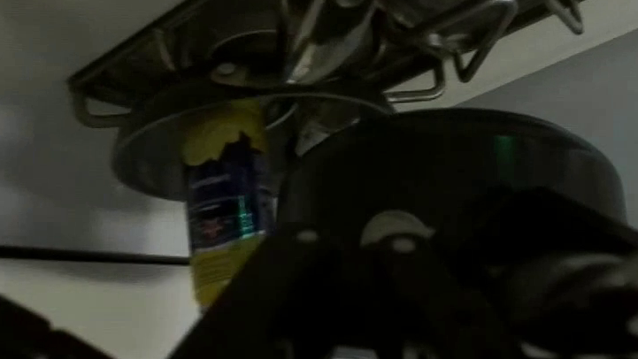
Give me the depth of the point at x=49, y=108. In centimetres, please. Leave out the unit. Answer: 51.5
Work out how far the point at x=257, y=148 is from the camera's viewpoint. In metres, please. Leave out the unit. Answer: 0.436
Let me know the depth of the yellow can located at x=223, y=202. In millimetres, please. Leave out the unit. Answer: 416
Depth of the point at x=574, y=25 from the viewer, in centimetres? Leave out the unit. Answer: 43.8
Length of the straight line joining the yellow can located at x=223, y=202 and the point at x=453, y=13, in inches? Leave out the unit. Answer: 7.6
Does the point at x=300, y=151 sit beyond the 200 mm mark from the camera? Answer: Yep.
